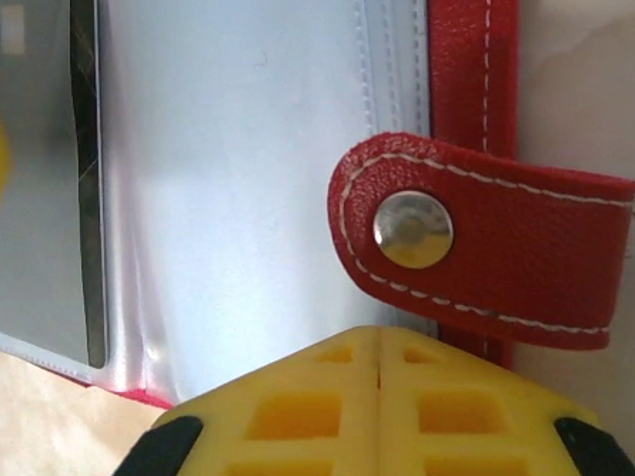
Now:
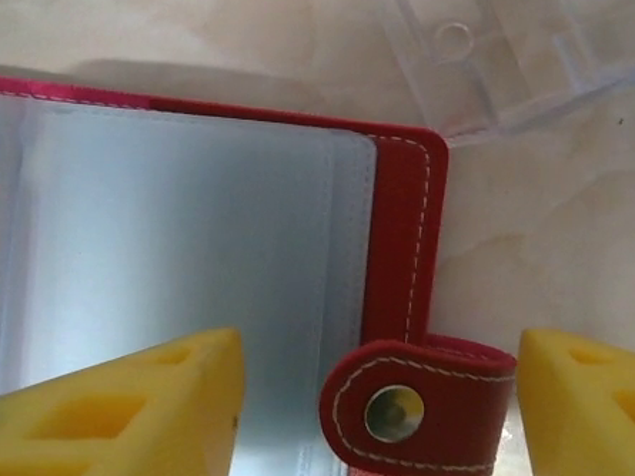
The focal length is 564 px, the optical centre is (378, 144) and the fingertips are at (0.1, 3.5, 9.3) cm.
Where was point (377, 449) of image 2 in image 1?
[399, 277]
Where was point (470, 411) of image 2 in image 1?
[532, 238]
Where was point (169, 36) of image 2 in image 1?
out of view
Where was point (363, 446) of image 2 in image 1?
[381, 272]
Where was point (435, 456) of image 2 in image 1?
[482, 297]
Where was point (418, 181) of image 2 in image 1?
out of view
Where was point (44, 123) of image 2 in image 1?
out of view
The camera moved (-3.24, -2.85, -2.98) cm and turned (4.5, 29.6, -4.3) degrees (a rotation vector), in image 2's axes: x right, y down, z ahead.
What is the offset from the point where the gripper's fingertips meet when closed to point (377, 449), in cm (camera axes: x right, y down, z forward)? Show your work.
Match in image 1: (399, 277)
Lens distortion: small
With the camera's turn undone = (399, 277) rotated by (-4.5, -29.6, 4.3) degrees = (67, 336)
Parallax in x = 67 - 377 = -310 px
Pixels from centre = 67 - 378 = -311 px
Depth = (focal length * move right - pixels from centre * move ahead) / parallax = (564 * (-3.24) - (-311) * (-2.98)) / (-310) = (-1827.36 - 926.78) / (-310) = -2754.14 / (-310) = 8.9 cm
Right of the camera = (x - centre x) * depth / focal length = (377 - 378) * 8.9 / 564 = 0.0 cm
Down from the camera = (y - centre y) * depth / focal length = (449 - 144) * 8.9 / 564 = 4.8 cm
Offset = (right, down, depth) - fingertips = (0.0, 4.8, 8.9) - (0.1, 3.5, 9.3) = (-0.1, 1.3, -0.4) cm
Between the fingers? maybe
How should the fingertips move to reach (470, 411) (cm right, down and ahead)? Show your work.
Match in image 1: (532, 238)
Lens distortion: small
With the camera's turn undone = (532, 238) rotated by (-4.5, -29.6, 4.3) degrees = (225, 285)
Parallax in x = 225 - 470 = -245 px
Pixels from centre = 225 - 378 = -153 px
Depth = (focal length * move right - pixels from centre * move ahead) / parallax = (564 * (-3.24) - (-153) * (-2.98)) / (-245) = (-1827.36 - 455.94) / (-245) = -2283.3 / (-245) = 9.3 cm
Right of the camera = (x - centre x) * depth / focal length = (470 - 378) * 9.3 / 564 = 1.5 cm
Down from the camera = (y - centre y) * depth / focal length = (411 - 144) * 9.3 / 564 = 4.4 cm
Offset = (right, down, depth) - fingertips = (1.5, 4.4, 9.3) - (0.1, 3.5, 9.3) = (1.4, 0.9, 0.0) cm
Between the fingers? yes
